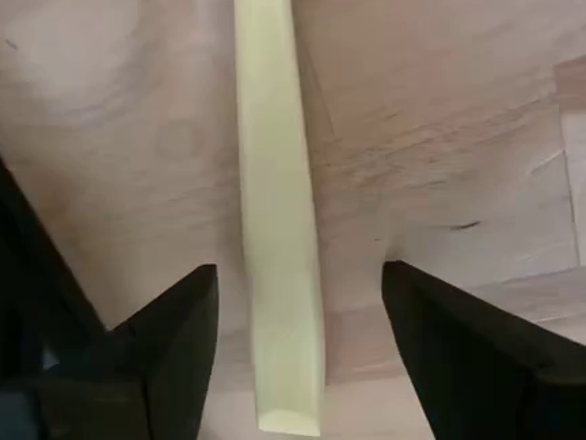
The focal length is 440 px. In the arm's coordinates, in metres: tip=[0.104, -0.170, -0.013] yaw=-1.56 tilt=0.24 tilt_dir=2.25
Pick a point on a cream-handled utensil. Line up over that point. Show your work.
Cream-handled utensil: pixel (276, 196)
Where the gripper would land: (299, 277)
Error right in the image: about -0.006 m
Error up in the image: about 0.023 m
Image right, in the arm's axes = (cos(yaw), sin(yaw)) = (cos(-1.56), sin(-1.56)) = (0.011, -1.000)
Image up, in the arm's axes = (-sin(yaw), cos(yaw)) = (1.000, 0.011)
Move = error right * image right + error up * image up = -0.006 * (0.011, -1.000) + 0.023 * (1.000, 0.011) = (0.023, 0.006) m
New position = tip + move = (0.104, -0.170) + (0.023, 0.006) = (0.127, -0.164) m
Length of the move = sqrt(0.023^2 + 0.006^2) = 0.024 m
Lined up already (within 0.02 m)? 0.024 >= 0.02, so no
